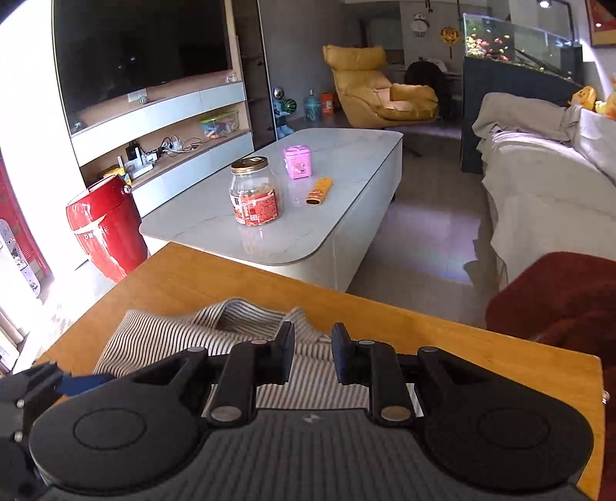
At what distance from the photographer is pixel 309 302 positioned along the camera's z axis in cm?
28.7

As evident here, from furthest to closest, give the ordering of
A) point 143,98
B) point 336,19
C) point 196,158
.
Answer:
point 336,19 → point 196,158 → point 143,98

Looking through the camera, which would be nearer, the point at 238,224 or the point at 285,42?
the point at 238,224

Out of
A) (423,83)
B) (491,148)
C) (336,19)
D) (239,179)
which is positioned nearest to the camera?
(239,179)

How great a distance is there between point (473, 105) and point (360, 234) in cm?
156.8

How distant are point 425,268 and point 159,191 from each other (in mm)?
1849

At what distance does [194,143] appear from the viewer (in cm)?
228.7

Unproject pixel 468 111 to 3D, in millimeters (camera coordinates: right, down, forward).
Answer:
(1097, -1054, 1585)

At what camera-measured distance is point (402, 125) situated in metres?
1.871

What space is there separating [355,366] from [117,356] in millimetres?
226

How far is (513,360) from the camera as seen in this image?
0.640 feet

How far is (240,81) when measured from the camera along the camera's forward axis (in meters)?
2.272

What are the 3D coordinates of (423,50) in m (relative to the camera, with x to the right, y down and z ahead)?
(2.123, -4.013, 4.037)

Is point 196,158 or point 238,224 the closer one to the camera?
point 238,224

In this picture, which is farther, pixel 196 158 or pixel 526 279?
pixel 196 158

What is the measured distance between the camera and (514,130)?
3.961 feet

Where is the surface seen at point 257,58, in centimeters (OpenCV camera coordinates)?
(-55.2, -209.8, 238.1)

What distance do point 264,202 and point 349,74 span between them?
2087mm

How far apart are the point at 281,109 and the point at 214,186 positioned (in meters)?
2.487

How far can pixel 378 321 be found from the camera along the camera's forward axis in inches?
10.10

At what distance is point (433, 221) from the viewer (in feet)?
4.420

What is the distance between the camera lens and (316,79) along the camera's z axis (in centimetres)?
362.6

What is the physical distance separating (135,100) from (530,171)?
2375 mm
